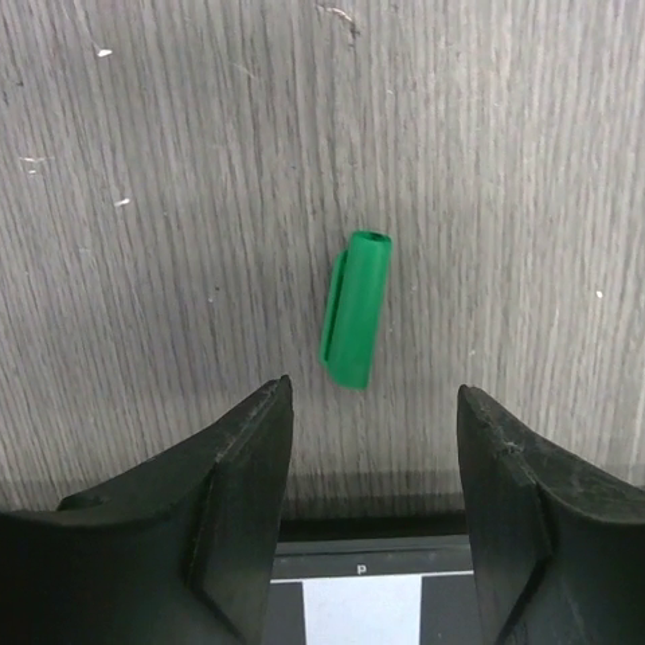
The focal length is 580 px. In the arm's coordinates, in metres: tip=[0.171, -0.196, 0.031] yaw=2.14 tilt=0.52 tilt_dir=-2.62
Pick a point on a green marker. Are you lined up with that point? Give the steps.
Green marker: pixel (360, 262)
Spot straight below the gripper: (372, 374)
Gap right in the picture ≈ -0.002 m
Gap up in the picture ≈ 0.032 m
Picture right, in the arm's axes = (cos(yaw), sin(yaw)) = (cos(2.14), sin(2.14)) = (-0.539, 0.842)
Picture up, in the arm's axes = (-sin(yaw), cos(yaw)) = (-0.842, -0.539)
Move = gap right * picture right + gap up * picture up = -0.002 * (-0.539, 0.842) + 0.032 * (-0.842, -0.539) = (-0.026, -0.019) m
Goal = tip + move = (0.171, -0.196) + (-0.026, -0.019) = (0.145, -0.215) m
Distance to move = sqrt((-0.026)^2 + (-0.019)^2) = 0.032 m
Lined up (within 0.02 m)? 0.032 >= 0.02, so no
